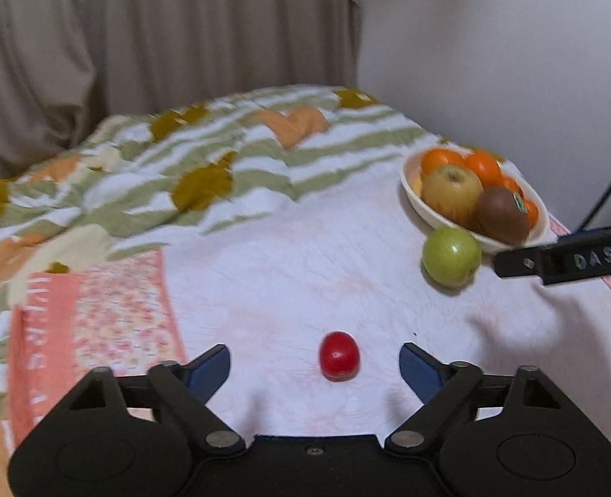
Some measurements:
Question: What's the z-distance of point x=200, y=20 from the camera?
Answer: 950 mm

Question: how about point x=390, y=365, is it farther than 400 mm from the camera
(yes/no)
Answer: no

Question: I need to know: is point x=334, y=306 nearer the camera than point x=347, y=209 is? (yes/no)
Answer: yes

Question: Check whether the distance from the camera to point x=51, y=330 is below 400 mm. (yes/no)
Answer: yes

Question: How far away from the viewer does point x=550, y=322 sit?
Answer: 235 mm

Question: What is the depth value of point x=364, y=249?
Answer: 300 mm

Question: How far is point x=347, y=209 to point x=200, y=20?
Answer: 1158 mm

